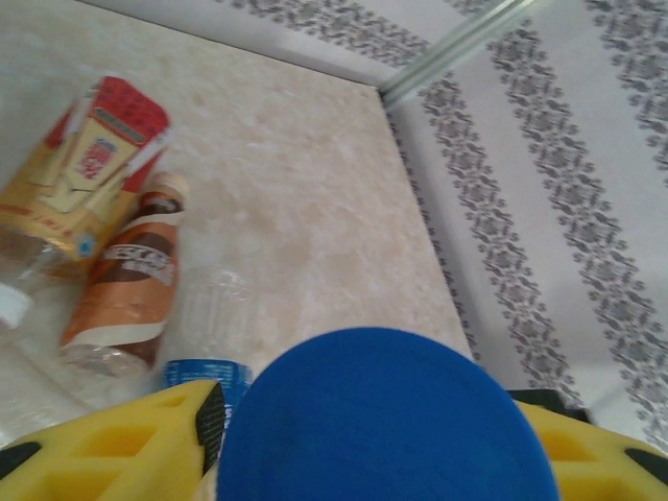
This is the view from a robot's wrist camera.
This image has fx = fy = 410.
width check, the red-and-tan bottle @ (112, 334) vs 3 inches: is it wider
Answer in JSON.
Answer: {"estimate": false}
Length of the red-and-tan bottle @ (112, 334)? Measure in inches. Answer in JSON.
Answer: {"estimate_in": 6.4}
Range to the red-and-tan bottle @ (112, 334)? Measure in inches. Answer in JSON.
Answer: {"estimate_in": 9.5}
